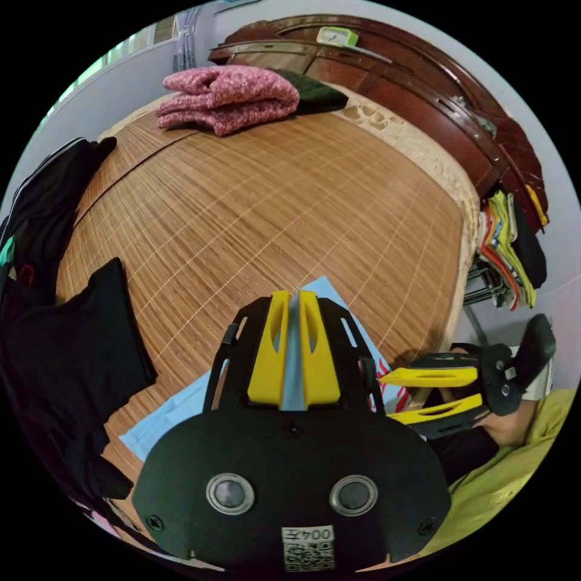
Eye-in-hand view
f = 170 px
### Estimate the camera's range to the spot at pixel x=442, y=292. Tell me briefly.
Roughly 29.5 cm.

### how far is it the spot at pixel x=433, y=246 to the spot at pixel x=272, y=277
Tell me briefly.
Roughly 39.7 cm in a straight line.

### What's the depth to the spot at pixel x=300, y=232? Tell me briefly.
Somewhere near 27.5 cm.

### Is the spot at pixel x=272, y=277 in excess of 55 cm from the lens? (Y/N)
N

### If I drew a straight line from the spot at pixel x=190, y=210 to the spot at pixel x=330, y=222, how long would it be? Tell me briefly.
Around 25.8 cm.

